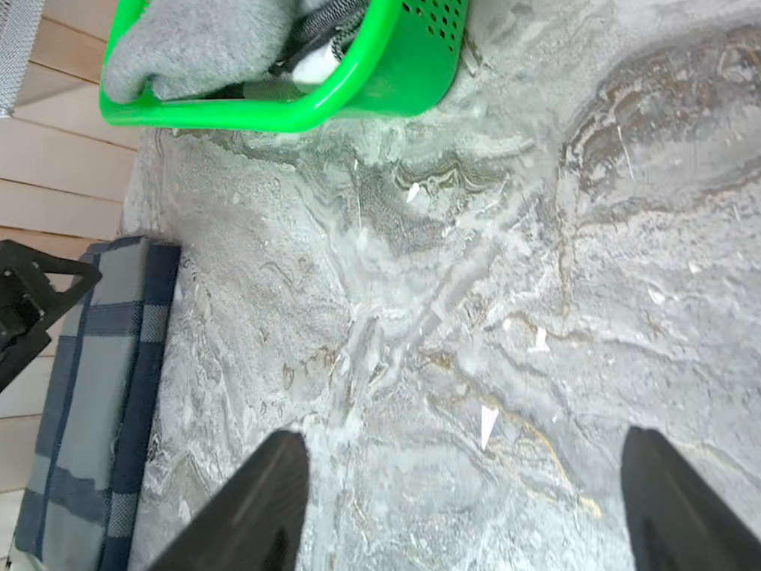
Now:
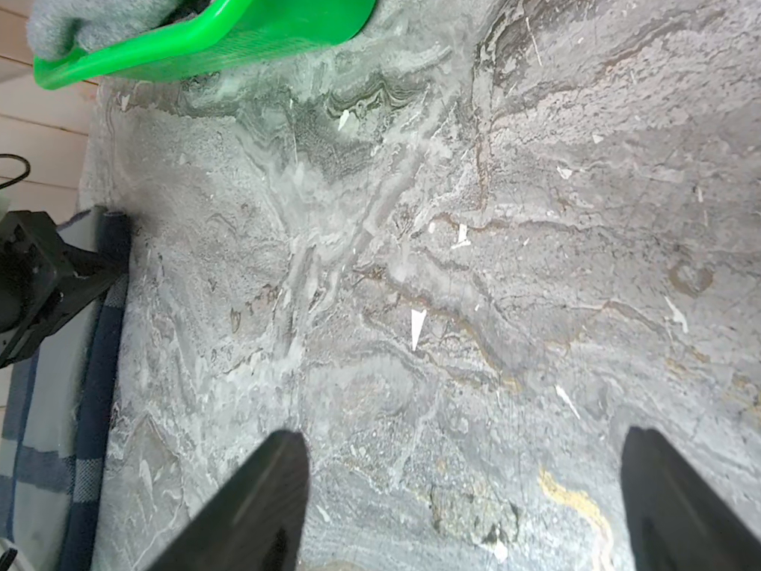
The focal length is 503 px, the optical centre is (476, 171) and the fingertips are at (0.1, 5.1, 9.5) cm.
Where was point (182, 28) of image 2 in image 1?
[275, 109]
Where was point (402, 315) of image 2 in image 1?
[471, 410]
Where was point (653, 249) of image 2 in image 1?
[754, 398]
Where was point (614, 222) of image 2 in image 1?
[710, 360]
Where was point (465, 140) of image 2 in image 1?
[546, 240]
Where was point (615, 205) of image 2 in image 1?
[713, 343]
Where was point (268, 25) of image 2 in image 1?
[352, 104]
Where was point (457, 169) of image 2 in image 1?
[537, 269]
